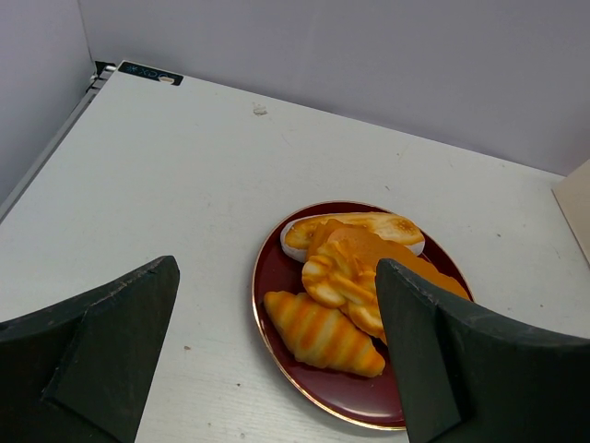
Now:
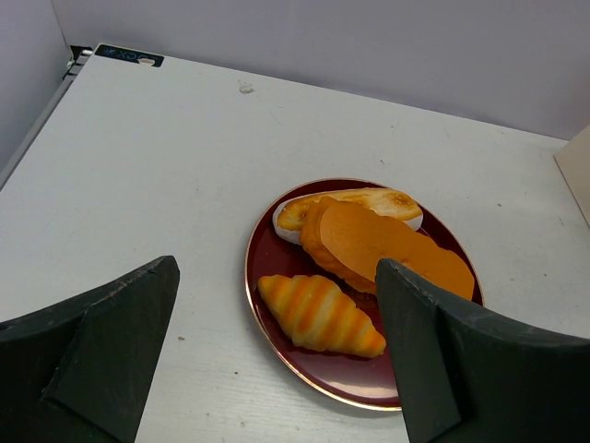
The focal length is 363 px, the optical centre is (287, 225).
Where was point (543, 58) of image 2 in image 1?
[544, 98]
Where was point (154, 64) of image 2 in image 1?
[173, 82]
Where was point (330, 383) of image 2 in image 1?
[330, 400]
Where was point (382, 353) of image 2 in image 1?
[381, 373]
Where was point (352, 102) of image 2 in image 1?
[360, 129]
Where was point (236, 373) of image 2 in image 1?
[238, 385]
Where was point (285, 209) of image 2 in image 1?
[293, 228]
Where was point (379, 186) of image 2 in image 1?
[384, 211]
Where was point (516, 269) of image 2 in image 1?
[514, 299]
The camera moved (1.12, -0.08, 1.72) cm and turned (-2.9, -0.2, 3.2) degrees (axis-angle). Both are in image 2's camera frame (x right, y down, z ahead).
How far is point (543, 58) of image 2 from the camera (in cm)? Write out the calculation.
In image 1: (544, 98)
Lens distortion: small
With the camera's turn undone = (544, 98) rotated by (2.9, 0.2, -3.2) degrees = (543, 62)
Shift in y = 62 − 58 = 4 px, too small to triangulate
Depth by eye ≈ 61.9 cm
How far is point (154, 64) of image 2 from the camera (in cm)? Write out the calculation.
In image 1: (173, 82)
Lens distortion: small
With the camera's turn undone = (173, 82) rotated by (2.9, 0.2, -3.2) degrees = (164, 67)
Shift in x = 164 − 154 = 10 px
Pixels from centre = 164 − 287 = -123 px
Depth = (focal length × move right − pixels from centre × move ahead) ÷ shift = (363 × 1.12 − (-123) × 1.72) ÷ 10 = (406.56 − (-211.56)) ÷ 10 = 618.12 ÷ 10 = 61.8 cm
